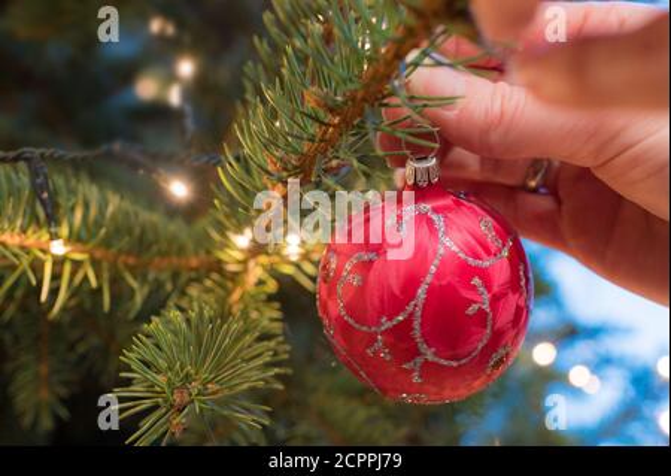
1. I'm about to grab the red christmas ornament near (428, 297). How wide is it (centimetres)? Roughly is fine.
6 centimetres
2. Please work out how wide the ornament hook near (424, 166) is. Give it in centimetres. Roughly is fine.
It measures about 1 centimetre.
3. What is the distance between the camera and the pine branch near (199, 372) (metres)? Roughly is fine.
Close to 0.29 metres.
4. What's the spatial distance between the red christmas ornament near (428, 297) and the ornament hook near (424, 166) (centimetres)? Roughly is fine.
~4 centimetres
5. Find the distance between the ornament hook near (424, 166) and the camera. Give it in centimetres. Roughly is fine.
It's about 30 centimetres away.
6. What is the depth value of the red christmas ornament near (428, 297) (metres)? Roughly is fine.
It's roughly 0.28 metres from the lens.
